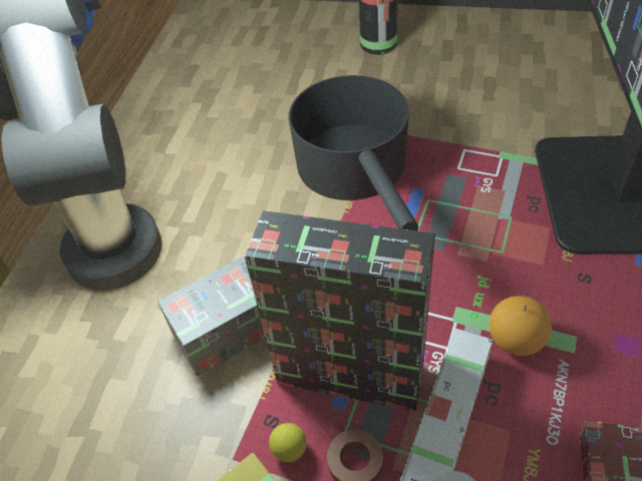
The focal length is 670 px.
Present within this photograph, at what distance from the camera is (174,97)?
3.762 ft

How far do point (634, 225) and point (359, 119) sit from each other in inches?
16.75

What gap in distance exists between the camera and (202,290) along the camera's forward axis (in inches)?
30.88

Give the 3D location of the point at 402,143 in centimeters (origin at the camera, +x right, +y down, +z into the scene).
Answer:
(11.4, -13.5, 93.2)

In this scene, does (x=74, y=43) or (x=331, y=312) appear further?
(x=74, y=43)

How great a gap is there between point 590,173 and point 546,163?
0.200 ft

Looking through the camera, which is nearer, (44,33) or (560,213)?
(44,33)

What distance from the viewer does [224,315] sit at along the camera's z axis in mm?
759

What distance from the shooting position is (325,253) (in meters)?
0.589

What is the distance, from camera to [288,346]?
2.296 feet

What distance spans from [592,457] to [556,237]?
0.307 meters

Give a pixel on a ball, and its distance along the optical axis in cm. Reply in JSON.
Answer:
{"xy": [287, 442], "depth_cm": 69.0}

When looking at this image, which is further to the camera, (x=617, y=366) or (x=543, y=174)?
(x=543, y=174)

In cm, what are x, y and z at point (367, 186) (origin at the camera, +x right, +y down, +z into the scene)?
(6.6, -7.6, 94.0)

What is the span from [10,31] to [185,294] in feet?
1.122

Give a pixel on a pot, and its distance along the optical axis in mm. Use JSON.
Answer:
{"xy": [352, 127], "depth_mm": 1054}

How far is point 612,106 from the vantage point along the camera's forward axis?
104.7 centimetres

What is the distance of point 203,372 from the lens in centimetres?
79.2

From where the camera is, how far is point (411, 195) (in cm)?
95.5
